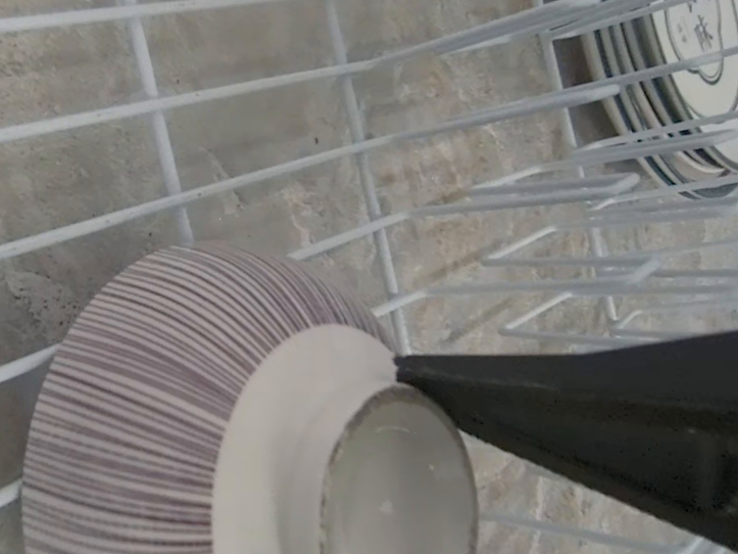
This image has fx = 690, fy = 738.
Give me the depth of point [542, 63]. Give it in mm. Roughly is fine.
396 mm.
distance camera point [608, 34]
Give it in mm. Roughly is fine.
That's 383 mm.
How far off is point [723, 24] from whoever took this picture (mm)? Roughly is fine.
Close to 491 mm.
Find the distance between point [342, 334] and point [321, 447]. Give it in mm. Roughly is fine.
Just about 27 mm.
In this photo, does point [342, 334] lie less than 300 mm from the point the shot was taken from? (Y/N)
Y.
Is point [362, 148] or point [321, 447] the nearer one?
Point [321, 447] sits closer.
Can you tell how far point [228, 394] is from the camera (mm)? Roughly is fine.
Around 139 mm.
